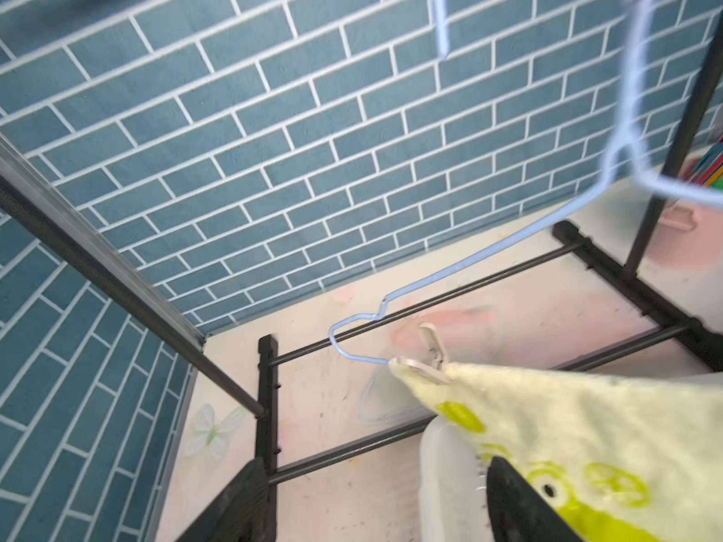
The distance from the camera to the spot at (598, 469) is 16.9 cm.
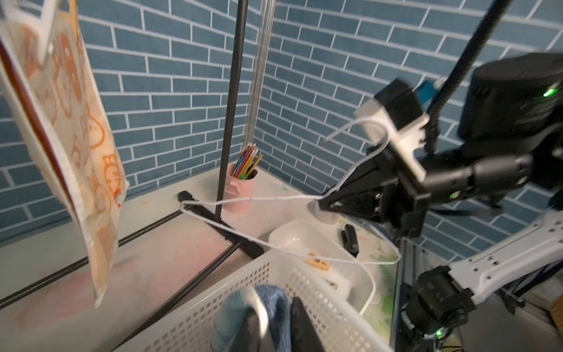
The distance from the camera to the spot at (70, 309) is 32.6 cm.
